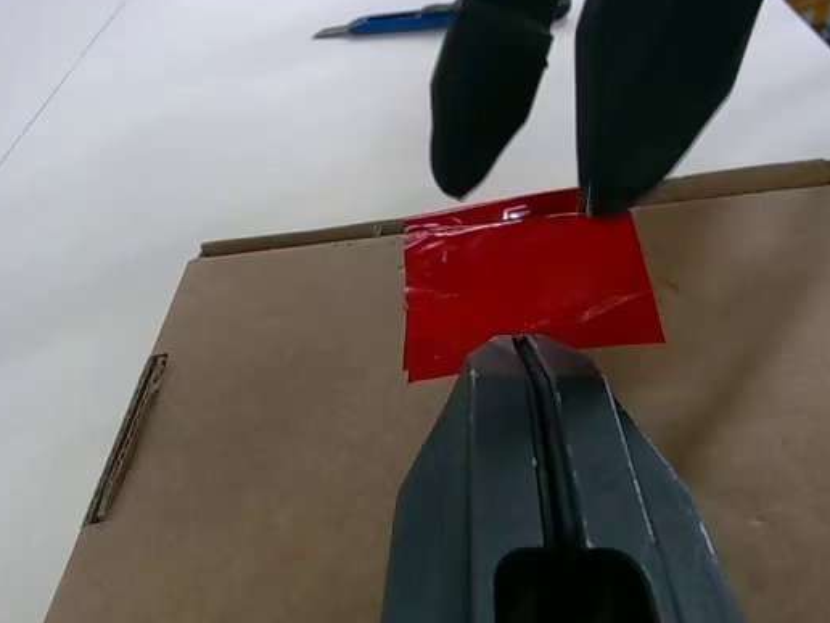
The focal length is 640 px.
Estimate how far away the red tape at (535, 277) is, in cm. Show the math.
True size ≈ 4.6 cm
Opposite edges: (404, 299), (644, 260)
Size in the image = √((644 - 404)² + (299 - 260)²) = 243 px
Depth = focal length × true size / size in the image = 640 × 4.6 / 243 = 12.1 cm
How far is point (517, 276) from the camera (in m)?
0.122
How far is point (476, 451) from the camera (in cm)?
6.5
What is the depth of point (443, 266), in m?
0.128
